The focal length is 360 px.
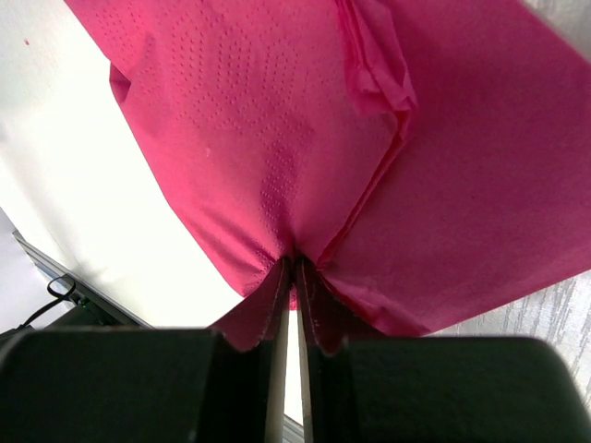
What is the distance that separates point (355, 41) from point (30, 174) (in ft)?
1.227

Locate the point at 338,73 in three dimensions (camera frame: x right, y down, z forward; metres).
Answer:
(0.014, -0.047, 0.114)

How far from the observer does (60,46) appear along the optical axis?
195mm

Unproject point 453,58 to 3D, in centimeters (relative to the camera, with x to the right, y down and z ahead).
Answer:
(4.2, -4.3, 9.5)

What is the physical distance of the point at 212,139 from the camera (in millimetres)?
146

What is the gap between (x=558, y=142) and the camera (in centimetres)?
9.4

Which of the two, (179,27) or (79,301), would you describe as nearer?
(179,27)

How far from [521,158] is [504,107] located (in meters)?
0.015

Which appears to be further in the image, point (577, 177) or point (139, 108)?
point (139, 108)

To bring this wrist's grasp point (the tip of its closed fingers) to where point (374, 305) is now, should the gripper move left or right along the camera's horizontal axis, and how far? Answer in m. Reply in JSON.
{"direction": "right", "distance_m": 0.035}

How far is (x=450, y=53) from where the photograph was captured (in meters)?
0.095

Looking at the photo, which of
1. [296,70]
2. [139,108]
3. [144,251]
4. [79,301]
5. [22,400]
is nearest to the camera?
[22,400]

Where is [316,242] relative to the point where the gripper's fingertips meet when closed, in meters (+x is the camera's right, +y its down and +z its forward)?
(0.010, -0.009, -0.006)

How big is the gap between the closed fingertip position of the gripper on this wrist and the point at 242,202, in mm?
33

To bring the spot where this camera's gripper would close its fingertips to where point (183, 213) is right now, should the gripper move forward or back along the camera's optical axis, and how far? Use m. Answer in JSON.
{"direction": "forward", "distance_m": 0.030}

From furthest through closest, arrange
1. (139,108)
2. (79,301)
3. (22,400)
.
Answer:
1. (79,301)
2. (139,108)
3. (22,400)

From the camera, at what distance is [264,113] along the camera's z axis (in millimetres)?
130

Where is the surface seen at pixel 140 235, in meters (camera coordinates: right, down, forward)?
(-0.115, 0.011, 0.267)

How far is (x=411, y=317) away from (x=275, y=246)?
0.063m

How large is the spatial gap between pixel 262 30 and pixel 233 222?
0.079 meters

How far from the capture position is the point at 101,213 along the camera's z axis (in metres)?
0.292

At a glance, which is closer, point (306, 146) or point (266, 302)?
point (266, 302)

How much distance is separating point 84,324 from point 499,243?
490mm

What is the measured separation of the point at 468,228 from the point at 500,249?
0.039 feet

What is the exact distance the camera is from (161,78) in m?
0.143

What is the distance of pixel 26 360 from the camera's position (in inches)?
1.26

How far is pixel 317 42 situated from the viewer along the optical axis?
4.43 inches
